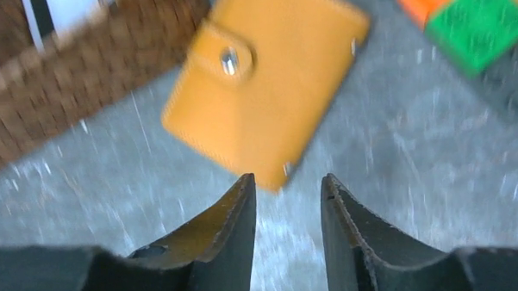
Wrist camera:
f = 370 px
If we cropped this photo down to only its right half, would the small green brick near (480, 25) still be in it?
yes

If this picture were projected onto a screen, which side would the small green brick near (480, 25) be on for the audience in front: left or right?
right

